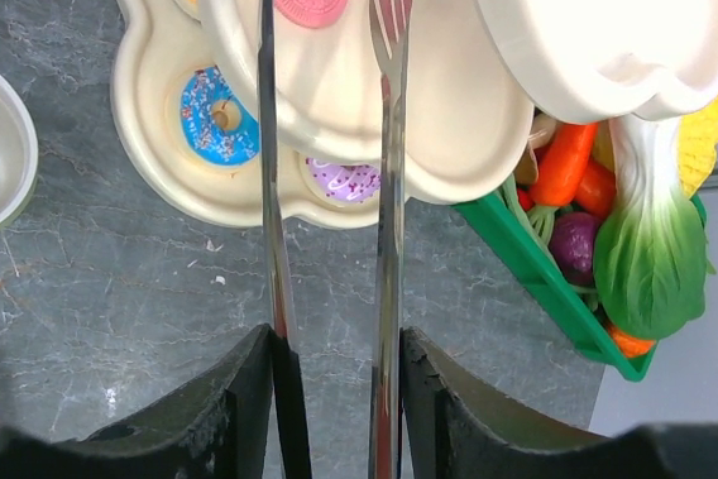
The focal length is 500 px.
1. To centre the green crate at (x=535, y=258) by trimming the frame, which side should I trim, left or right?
left
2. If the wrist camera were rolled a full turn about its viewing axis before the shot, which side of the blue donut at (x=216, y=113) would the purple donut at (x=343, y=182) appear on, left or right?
right
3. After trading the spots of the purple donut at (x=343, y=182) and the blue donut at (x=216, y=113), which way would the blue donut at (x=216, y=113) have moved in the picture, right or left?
right
